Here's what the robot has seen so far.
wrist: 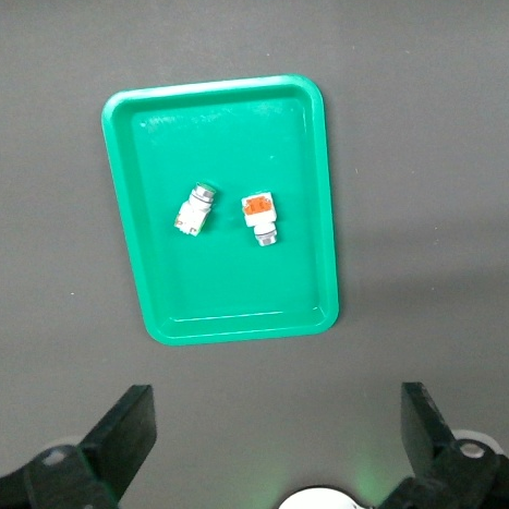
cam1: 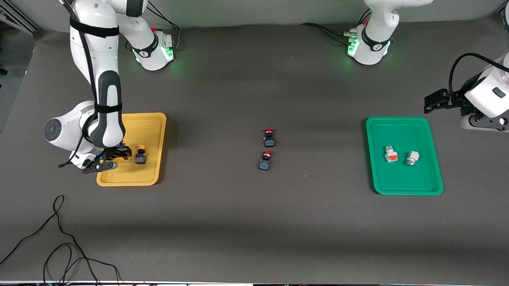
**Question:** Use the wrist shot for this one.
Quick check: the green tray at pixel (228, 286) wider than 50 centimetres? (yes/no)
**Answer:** no

